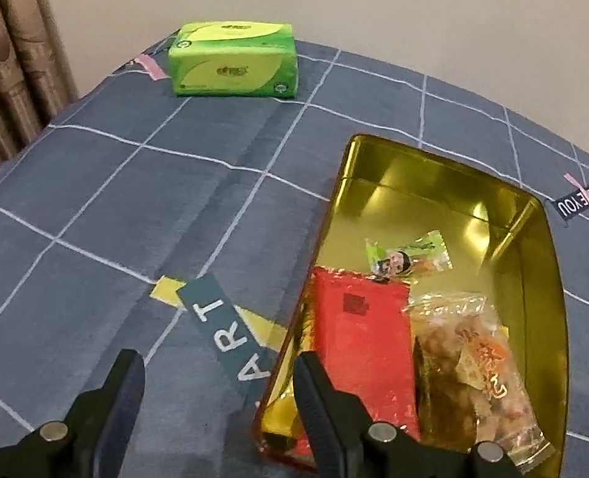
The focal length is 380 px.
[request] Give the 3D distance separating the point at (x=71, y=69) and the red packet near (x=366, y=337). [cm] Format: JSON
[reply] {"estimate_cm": 86.3}
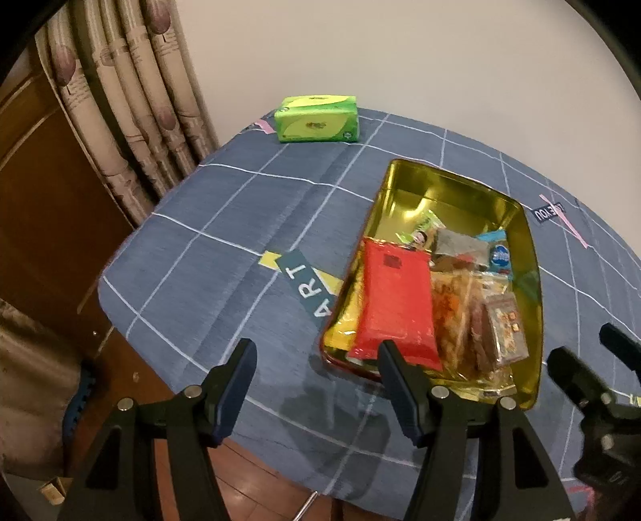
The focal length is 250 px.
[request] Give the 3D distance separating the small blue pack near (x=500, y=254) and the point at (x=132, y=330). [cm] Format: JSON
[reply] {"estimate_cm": 40.5}
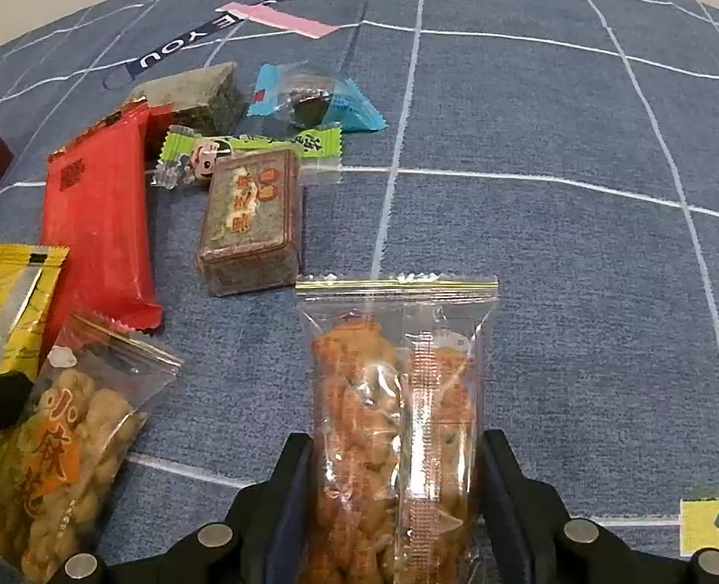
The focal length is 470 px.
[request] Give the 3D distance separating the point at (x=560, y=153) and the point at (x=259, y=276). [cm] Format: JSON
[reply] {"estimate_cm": 13.4}
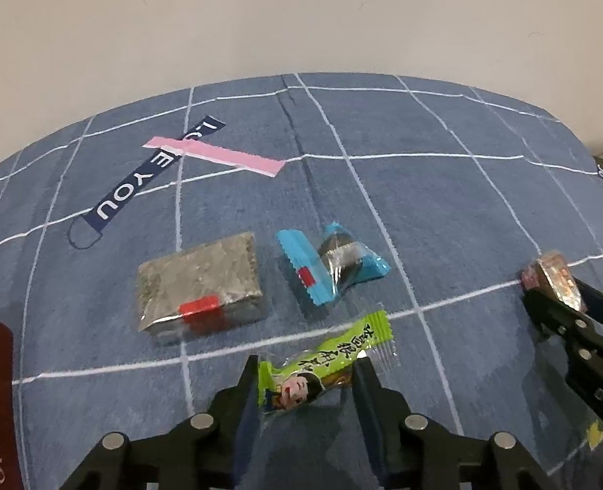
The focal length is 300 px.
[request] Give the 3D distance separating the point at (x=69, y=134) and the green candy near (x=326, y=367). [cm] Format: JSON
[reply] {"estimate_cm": 37.3}
